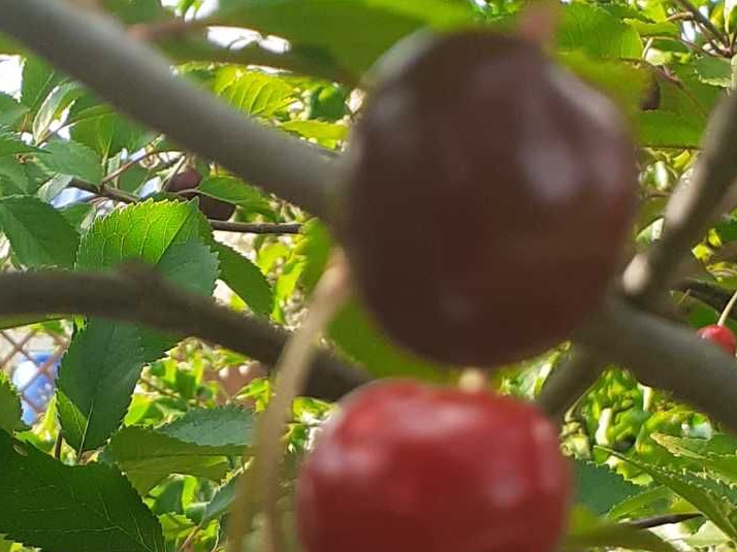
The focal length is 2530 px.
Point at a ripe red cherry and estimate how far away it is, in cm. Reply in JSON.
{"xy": [487, 198], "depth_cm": 15.1}
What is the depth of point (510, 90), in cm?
15.2
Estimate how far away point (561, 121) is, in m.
0.152
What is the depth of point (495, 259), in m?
0.152
